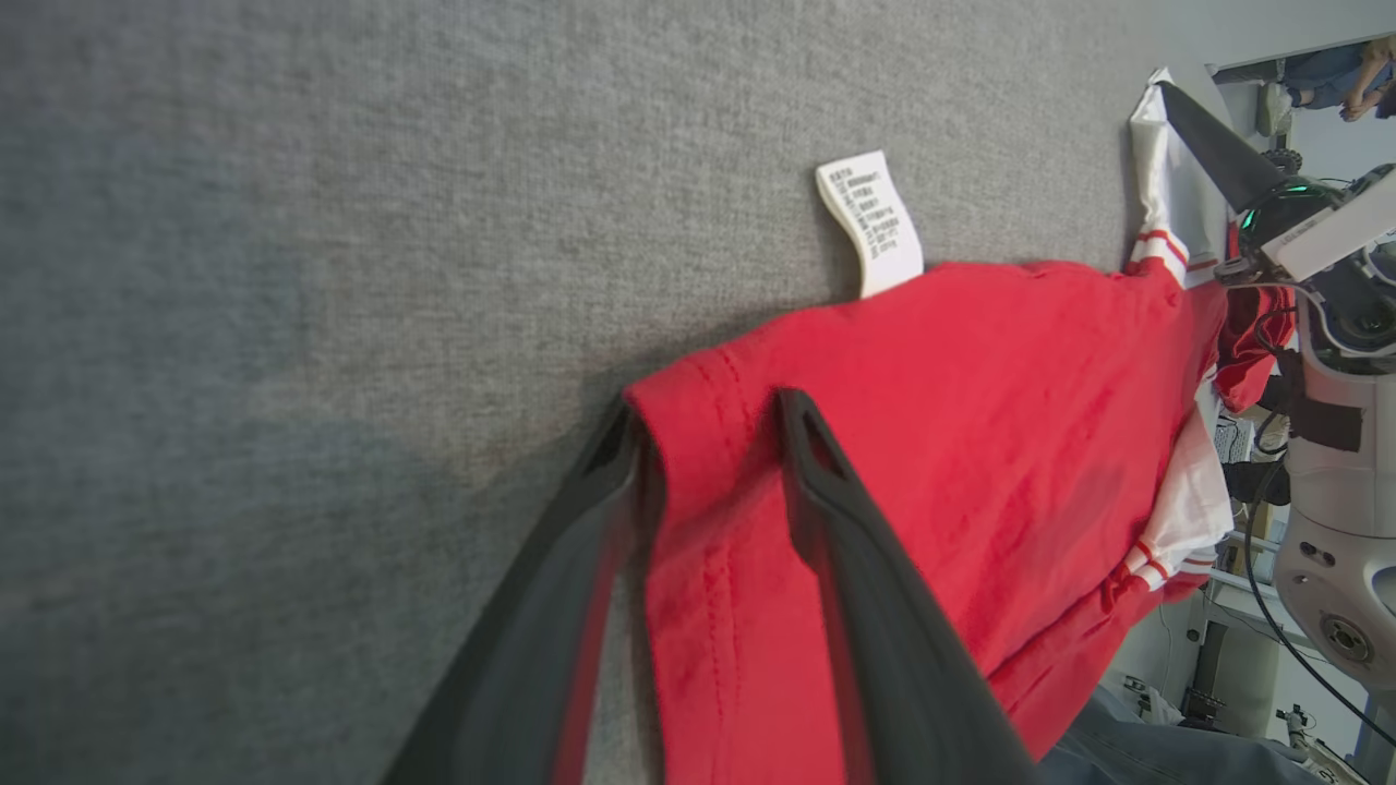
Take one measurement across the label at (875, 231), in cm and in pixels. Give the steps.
True size ≈ 3.0 cm
Edges: (846, 158), (896, 284)
Apparent size = √((896 - 846)² + (284 - 158)²) = 136 px
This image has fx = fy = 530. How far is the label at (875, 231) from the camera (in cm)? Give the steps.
Distance = focal length × true size / apparent size = 530 × 3.0 / 136 = 11.7 cm
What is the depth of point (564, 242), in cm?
8.3
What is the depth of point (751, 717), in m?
0.118
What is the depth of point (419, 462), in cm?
7.6
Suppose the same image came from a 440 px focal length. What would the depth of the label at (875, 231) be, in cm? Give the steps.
Distance = focal length × true size / apparent size = 440 × 3.0 / 136 = 9.7 cm
